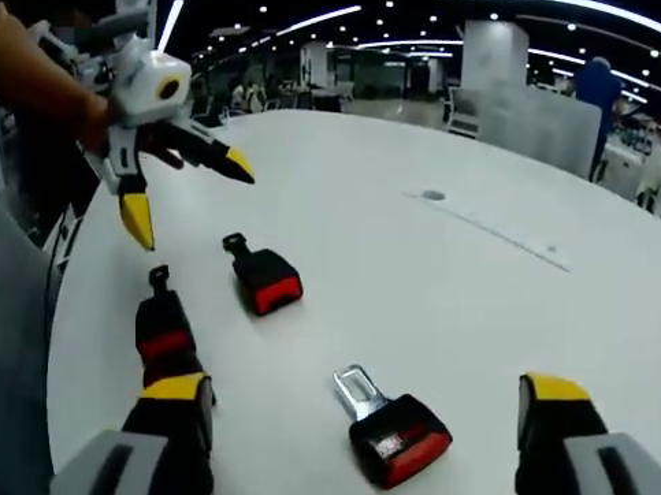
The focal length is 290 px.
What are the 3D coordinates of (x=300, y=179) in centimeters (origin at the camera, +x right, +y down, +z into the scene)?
(-5.8, -12.9, 54.1)

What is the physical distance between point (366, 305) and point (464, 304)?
95 mm

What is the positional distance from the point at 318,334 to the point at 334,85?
6.358 m

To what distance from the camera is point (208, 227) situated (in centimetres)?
39.6

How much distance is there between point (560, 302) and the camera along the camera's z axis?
0.236 meters

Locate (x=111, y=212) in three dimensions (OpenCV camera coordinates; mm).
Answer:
(-470, -75, 485)

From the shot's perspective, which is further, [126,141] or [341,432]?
[126,141]

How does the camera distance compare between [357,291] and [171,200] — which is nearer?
[357,291]

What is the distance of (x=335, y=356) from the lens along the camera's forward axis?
214mm

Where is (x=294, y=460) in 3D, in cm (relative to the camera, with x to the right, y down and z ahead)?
(-2.5, 13.1, 14.3)

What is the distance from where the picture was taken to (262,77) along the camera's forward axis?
17.982 ft

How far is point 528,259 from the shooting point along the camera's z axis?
305mm

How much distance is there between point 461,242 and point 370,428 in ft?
0.897

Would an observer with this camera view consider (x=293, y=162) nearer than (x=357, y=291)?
No

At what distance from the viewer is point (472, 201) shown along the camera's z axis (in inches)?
17.68

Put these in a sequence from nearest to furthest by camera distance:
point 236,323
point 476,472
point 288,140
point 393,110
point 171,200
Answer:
1. point 476,472
2. point 236,323
3. point 171,200
4. point 288,140
5. point 393,110

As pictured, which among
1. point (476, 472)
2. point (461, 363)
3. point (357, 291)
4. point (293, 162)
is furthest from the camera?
point (293, 162)

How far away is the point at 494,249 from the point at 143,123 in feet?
1.402

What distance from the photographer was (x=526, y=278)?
275 millimetres

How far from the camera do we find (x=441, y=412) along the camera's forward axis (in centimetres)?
16.5

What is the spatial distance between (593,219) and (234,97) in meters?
6.277

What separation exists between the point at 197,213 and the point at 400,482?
0.449m

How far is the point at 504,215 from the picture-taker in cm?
40.6
